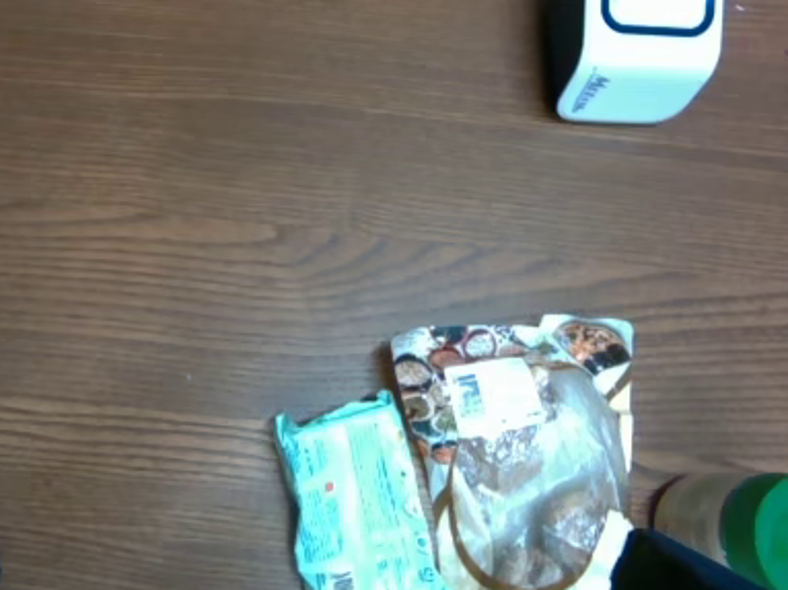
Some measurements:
Question: If you stuck a marker halfway between the teal snack packet near column 365, row 560 and the green-lidded jar, which side of the marker would the green-lidded jar be on, right or left?
Answer: Right

Question: Which direction, left or right, in the image should the teal snack packet near column 365, row 560 be carried to place it onto the green-lidded jar?
Answer: Right

